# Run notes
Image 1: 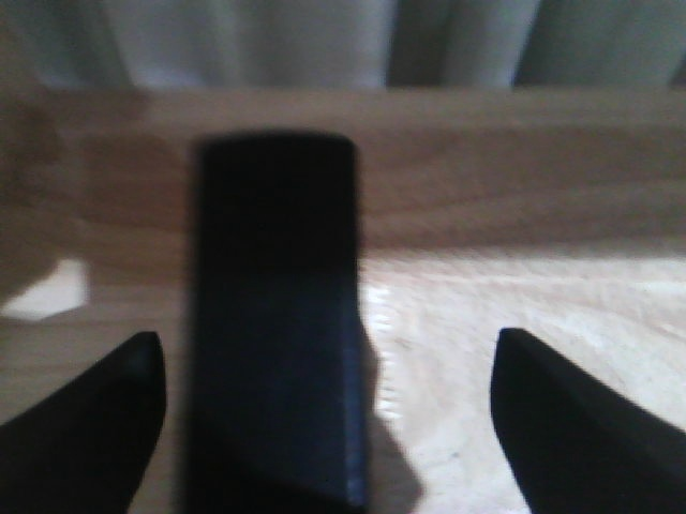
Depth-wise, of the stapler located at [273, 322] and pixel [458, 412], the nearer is the stapler located at [273, 322].
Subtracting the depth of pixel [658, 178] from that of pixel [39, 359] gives -1.7 in.
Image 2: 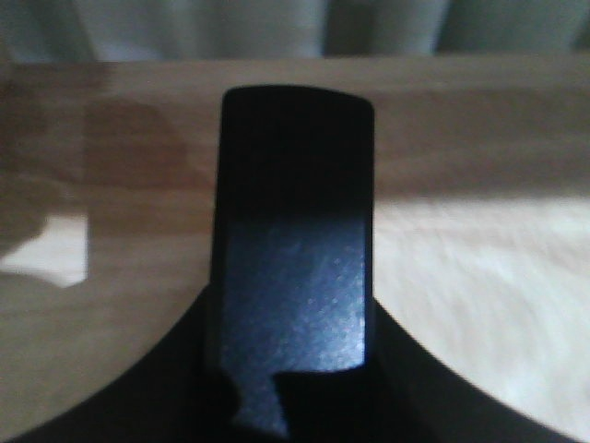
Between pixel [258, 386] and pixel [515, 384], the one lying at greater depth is pixel [515, 384].
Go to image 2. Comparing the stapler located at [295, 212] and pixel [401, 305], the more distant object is pixel [401, 305].
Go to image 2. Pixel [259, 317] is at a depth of 3.0 in.
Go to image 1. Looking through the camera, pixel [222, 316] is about 4.7 in away.
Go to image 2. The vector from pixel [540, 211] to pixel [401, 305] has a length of 2.8 in.
